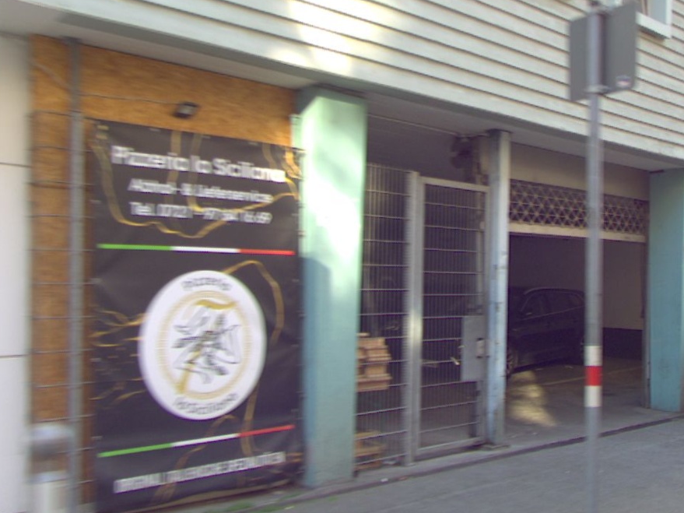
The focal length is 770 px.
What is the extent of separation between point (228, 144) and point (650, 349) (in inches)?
272

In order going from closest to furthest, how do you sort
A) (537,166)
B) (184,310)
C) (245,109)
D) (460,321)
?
1. (184,310)
2. (245,109)
3. (460,321)
4. (537,166)

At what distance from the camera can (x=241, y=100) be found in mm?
5825

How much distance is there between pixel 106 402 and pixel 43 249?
39.3 inches

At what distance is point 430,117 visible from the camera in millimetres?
7266

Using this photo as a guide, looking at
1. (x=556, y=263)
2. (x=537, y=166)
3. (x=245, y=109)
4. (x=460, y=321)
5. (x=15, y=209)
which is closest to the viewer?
(x=15, y=209)

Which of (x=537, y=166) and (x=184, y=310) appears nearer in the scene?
(x=184, y=310)

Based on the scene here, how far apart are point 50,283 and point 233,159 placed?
58.2 inches

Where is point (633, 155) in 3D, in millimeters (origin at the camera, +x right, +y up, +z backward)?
(3488, 1167, -9190)

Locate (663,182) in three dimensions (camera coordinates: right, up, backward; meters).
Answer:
(4.16, 0.92, -9.90)

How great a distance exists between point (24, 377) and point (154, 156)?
1595 millimetres

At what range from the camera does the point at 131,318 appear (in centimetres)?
502

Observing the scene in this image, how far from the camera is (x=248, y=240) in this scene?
5607mm

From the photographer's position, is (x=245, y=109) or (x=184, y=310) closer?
(x=184, y=310)

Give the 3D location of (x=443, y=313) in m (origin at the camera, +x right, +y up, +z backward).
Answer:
(0.94, -0.50, -7.07)

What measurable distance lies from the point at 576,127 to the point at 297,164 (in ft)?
10.5

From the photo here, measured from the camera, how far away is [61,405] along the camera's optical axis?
16.1 feet

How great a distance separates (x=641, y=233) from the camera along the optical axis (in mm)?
9997

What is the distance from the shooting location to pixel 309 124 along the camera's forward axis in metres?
6.03

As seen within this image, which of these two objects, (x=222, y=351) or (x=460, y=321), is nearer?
(x=222, y=351)

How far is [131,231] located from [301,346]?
165 centimetres

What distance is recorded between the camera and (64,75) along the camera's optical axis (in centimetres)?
499

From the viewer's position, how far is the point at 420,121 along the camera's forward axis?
7390mm
